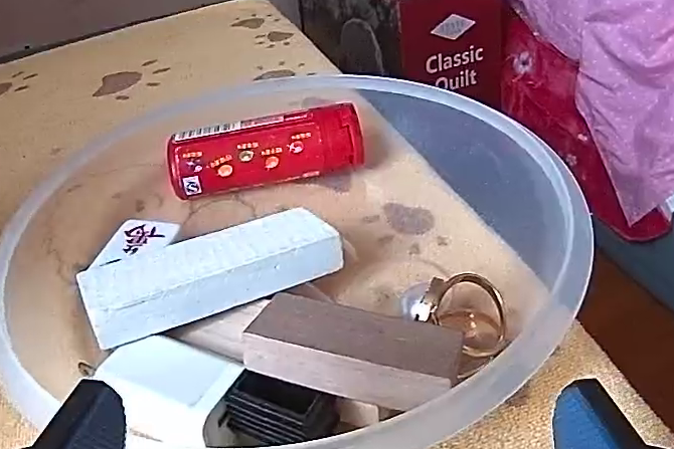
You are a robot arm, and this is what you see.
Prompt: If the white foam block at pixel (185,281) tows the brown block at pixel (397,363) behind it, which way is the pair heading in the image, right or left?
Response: left

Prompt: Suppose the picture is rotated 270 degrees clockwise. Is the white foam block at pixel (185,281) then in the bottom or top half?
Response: bottom

